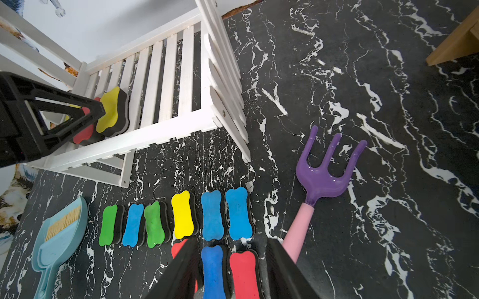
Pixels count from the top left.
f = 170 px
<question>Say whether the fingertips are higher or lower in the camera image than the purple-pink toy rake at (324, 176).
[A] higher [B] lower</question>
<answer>B</answer>
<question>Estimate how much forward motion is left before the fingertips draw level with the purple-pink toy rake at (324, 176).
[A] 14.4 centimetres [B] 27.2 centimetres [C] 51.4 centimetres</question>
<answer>A</answer>
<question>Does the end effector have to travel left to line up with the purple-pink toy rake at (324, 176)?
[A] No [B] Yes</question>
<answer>A</answer>
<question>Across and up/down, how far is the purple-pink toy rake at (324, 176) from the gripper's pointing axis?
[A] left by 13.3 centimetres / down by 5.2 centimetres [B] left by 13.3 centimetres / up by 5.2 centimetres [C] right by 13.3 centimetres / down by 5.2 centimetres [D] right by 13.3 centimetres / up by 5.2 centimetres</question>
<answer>C</answer>
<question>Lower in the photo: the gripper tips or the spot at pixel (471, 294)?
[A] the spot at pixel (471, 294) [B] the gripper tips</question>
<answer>A</answer>
